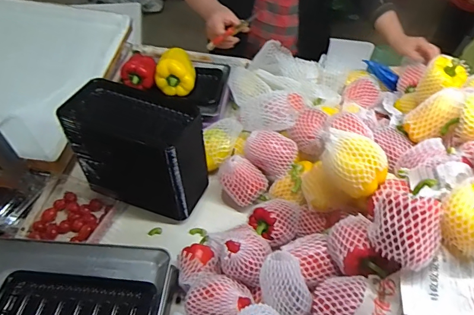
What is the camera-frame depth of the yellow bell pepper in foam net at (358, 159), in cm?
68.3
